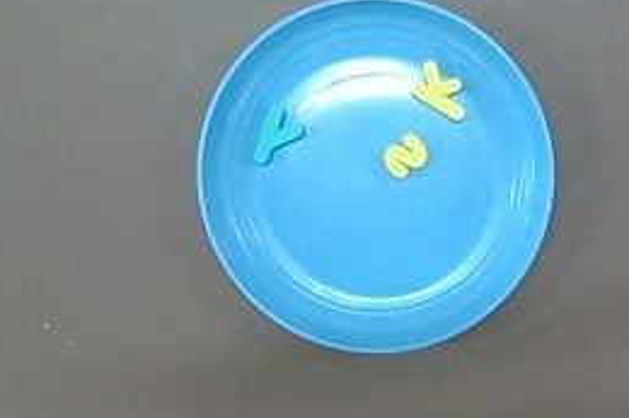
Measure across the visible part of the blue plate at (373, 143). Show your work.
Physical span ≈ 19.7 cm
Edge pixels: (199, 173), (552, 173)
Span in the image = 552 − 199 = 353 px
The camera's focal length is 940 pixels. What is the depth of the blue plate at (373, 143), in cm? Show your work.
Depth = focal length × physical span / span in the image = 940 × 19.7 / 353 = 52.5 cm
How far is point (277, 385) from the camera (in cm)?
56.8
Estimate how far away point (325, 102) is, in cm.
53.2
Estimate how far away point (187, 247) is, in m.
0.551
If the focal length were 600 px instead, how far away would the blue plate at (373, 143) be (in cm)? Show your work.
Depth = focal length × physical span / span in the image = 600 × 19.7 / 353 = 33.5 cm
